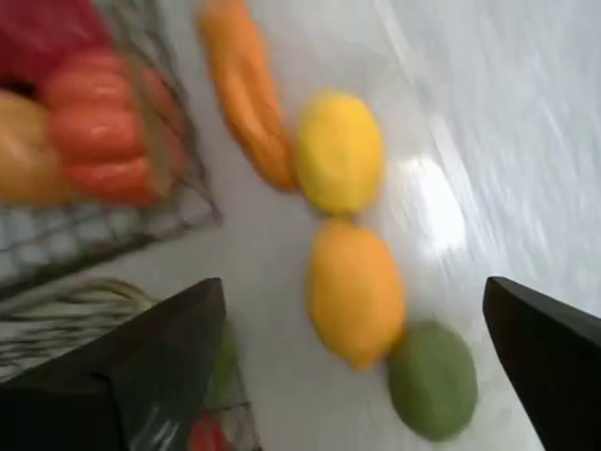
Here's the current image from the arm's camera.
If the next step is grabbing the green lime, which way, right or left in the camera image, should the gripper head? Answer in JSON.
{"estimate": "right"}
A graduated filter darkens the photo progressively toward its top edge. Which of the green lime or the orange-yellow fruit at (354, 291) gets darkened more? Answer in JSON.
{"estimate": "the orange-yellow fruit"}
Annotating this image, I draw a line starting at the green lime and ending at the gripper. Does it head left or right? Answer in JSON.
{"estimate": "left"}
Sweeping your gaze up the frame from its lower edge, which would you notice first, the green lime or the orange-yellow fruit at (354, 291)? Answer in JSON.
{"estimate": "the green lime"}
